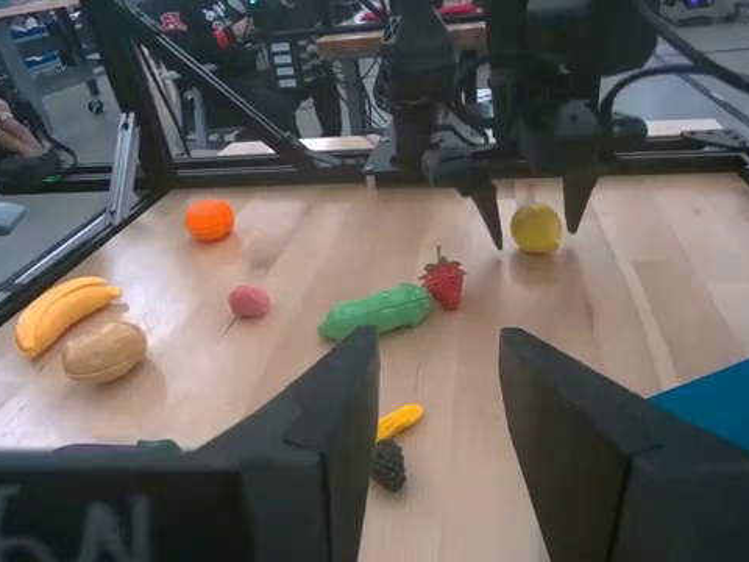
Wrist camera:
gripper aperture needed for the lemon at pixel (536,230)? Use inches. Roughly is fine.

I'd put it at 2 in.

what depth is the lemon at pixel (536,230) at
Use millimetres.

Depth: 457 mm.

